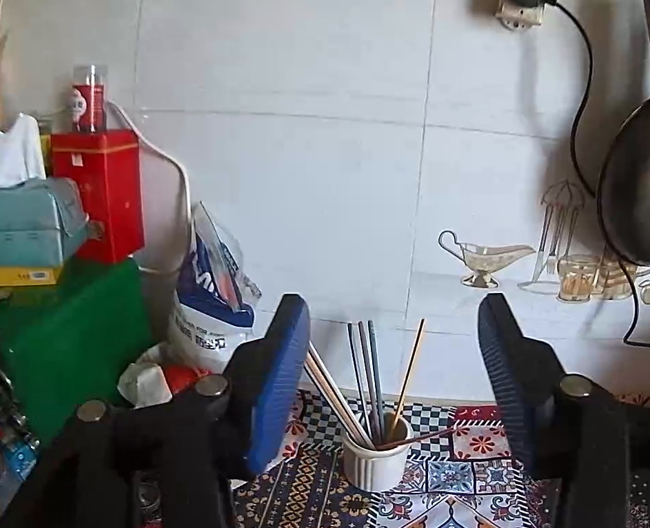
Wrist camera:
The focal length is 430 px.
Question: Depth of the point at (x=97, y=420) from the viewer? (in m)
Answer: 0.075 meters

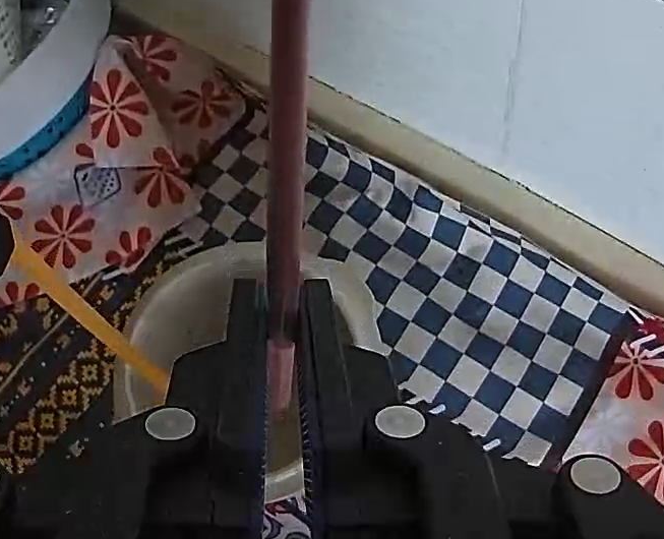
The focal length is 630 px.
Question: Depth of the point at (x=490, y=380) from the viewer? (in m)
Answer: 0.280 meters

